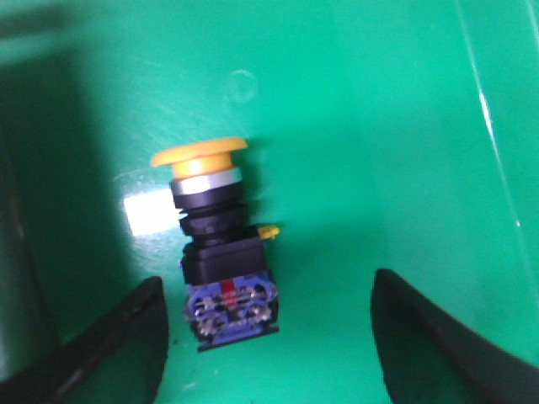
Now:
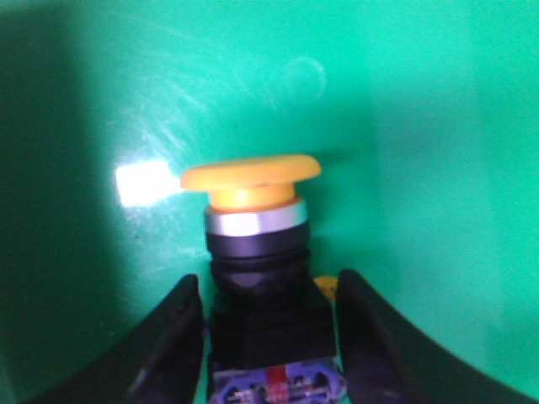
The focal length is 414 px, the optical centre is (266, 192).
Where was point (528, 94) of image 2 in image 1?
[404, 89]
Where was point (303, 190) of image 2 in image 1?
[245, 168]
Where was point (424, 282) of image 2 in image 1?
[342, 230]
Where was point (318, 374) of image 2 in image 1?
[257, 285]
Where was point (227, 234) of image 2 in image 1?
[186, 193]
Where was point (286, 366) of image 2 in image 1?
[233, 280]
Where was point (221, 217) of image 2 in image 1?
[181, 182]
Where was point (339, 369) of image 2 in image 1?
[271, 280]
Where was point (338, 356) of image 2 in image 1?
[270, 275]
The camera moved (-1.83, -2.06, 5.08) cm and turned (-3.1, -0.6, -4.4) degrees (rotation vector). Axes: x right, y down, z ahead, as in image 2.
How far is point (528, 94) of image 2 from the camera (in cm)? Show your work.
Same point in image 1: (404, 89)
Lens distortion: small
Without the rotation = (404, 89) rotated by (3.1, 0.6, 4.4) degrees = (419, 76)
Parallax in x = 419 - 528 = -109 px
Pixels from centre = 419 - 266 = 153 px
Depth = (focal length · move right - pixels from centre · move ahead) / parallax = (414 · (-1.83) - 153 · 5.08) / (-109) = (-757.62 - 777.24) / (-109) = -1534.86 / (-109) = 14.1 cm
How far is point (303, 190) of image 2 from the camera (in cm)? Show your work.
Same point in image 1: (245, 168)
Lens distortion: small
Without the rotation = (245, 168) rotated by (3.1, 0.6, 4.4) degrees = (252, 144)
Parallax in x = 252 - 303 = -51 px
Pixels from centre = 252 - 266 = -14 px
Depth = (focal length · move right - pixels from centre · move ahead) / parallax = (414 · (-1.83) - (-14) · 5.08) / (-51) = (-757.62 - (-71.12)) / (-51) = -686.5 / (-51) = 13.5 cm
